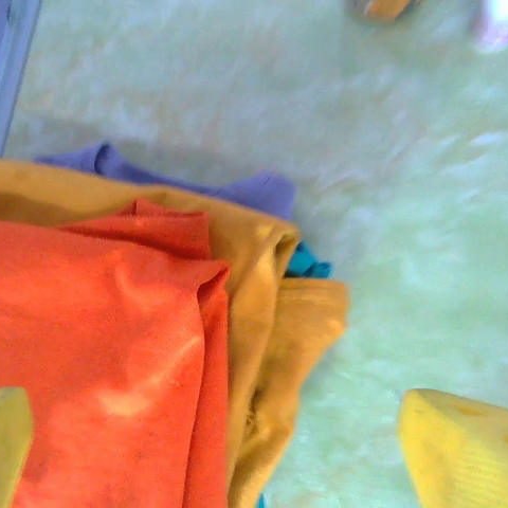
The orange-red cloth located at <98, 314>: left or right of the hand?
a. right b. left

b.

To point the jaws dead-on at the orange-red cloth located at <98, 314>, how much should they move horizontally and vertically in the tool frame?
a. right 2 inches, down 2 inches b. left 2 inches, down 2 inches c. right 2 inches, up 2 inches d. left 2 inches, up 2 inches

b.

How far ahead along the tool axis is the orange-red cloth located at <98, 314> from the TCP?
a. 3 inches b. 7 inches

a.

